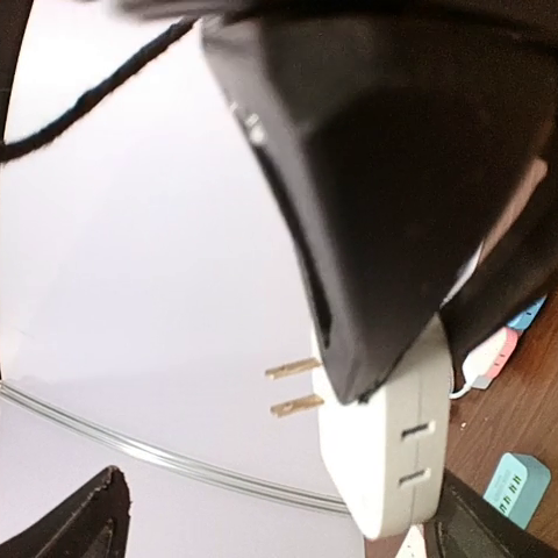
**Question:** Tell me the along-axis distance from the gripper's tips to the teal block near column 521, row 479.
(A) 119mm (B) 231mm
**Answer:** A

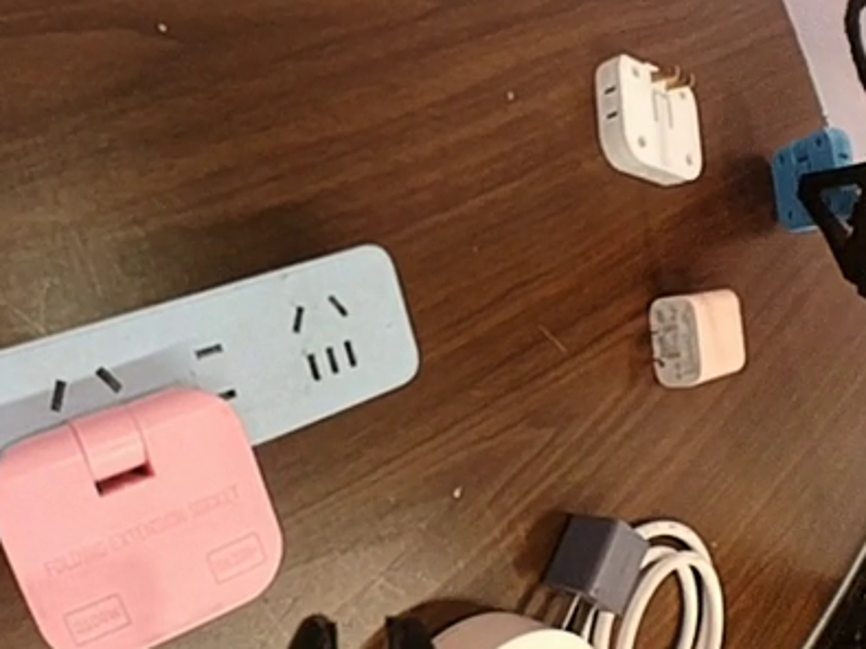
**Question:** Tell me the along-axis distance from the gripper's tips to the power strip near column 299, row 343.
(A) 230mm (B) 114mm
**Answer:** B

